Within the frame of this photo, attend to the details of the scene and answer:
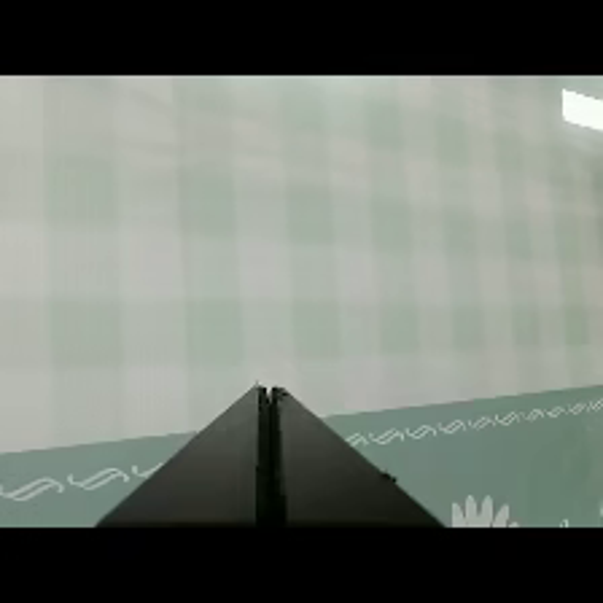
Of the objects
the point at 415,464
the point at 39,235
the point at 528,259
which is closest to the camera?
the point at 39,235

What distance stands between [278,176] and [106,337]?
158 mm

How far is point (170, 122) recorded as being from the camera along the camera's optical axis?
38.5 centimetres

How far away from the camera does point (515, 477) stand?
1.746 ft

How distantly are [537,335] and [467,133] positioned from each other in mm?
185

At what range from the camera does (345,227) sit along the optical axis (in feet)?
1.490

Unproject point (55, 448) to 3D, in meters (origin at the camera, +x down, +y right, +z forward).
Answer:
(0.069, -0.115, 0.328)

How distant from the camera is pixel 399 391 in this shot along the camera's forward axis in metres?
0.467

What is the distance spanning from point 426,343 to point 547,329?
0.157m

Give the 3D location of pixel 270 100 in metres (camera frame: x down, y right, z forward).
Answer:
(-0.140, -0.007, 0.429)

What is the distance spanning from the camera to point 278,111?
0.431 m

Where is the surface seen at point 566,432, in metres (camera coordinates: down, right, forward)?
(0.108, 0.256, 0.580)

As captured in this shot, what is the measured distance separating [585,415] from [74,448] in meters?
0.471

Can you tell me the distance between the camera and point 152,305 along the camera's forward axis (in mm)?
366

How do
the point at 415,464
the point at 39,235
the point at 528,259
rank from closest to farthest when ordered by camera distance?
1. the point at 39,235
2. the point at 415,464
3. the point at 528,259

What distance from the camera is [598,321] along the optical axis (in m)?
0.625

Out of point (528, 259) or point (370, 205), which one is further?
point (528, 259)

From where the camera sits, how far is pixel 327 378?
16.95 inches

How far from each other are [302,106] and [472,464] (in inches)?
11.77

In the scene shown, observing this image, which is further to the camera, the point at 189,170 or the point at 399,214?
the point at 399,214

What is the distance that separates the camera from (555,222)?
60.2 centimetres

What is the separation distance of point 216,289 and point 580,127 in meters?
0.453

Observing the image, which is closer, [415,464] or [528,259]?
[415,464]
